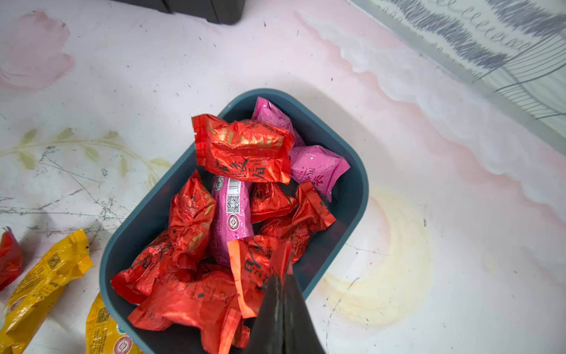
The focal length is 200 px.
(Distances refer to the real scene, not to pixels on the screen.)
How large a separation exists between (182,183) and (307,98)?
0.190 metres

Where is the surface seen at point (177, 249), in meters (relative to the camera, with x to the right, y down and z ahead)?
(-0.089, 0.061, 0.172)

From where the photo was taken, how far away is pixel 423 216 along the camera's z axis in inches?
10.33

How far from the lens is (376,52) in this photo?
295mm

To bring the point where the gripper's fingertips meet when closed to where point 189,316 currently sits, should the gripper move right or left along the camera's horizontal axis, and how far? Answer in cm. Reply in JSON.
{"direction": "left", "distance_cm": 7.2}

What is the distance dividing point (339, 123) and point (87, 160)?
0.330 meters

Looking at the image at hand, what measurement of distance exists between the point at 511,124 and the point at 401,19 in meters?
0.219

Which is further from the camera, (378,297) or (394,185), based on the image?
(394,185)

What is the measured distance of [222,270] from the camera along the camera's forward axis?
19.4cm

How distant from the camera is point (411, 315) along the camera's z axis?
24.4 centimetres

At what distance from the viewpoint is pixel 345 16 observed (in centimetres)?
30.1

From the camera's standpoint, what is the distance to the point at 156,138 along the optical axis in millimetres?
259

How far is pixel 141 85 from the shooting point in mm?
268

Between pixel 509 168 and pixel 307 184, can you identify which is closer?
pixel 307 184

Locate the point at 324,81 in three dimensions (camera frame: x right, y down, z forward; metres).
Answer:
(0.064, -0.123, 0.283)

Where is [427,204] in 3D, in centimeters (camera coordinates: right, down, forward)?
(19.7, 3.8, 26.5)

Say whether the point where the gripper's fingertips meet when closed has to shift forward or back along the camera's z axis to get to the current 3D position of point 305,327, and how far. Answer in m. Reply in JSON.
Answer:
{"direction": "back", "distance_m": 0.030}

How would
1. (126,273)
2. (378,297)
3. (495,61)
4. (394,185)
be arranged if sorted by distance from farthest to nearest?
(495,61) > (394,185) > (378,297) > (126,273)

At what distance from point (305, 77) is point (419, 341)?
346 mm

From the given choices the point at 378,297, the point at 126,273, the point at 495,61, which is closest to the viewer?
the point at 126,273

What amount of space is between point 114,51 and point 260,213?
0.292 m

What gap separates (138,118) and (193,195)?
153 mm

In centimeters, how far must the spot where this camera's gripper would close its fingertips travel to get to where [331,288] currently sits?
17.9

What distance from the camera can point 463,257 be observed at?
0.845 ft

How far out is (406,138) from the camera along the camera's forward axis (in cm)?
27.7

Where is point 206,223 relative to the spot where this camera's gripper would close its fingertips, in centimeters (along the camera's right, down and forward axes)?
(-6.9, -0.8, 8.9)
